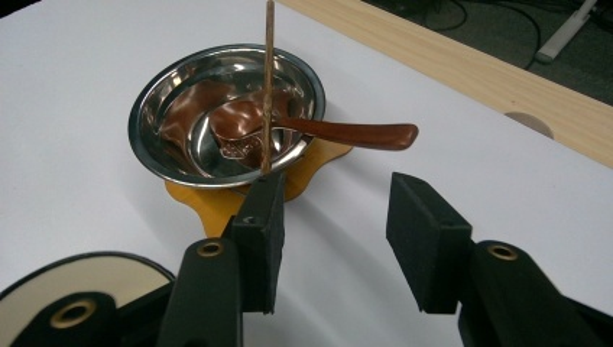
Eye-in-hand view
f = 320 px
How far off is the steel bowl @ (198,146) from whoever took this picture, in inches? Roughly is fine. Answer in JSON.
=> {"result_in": 10}
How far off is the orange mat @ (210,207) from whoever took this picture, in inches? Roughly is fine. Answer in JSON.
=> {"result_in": 9}
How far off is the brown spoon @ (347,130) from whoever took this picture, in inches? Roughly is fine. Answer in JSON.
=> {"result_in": 7}
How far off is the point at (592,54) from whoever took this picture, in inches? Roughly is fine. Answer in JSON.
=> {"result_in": 54}
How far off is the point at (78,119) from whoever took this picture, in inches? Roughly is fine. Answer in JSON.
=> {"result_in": 11}
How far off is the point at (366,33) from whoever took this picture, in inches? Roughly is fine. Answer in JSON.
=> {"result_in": 15}
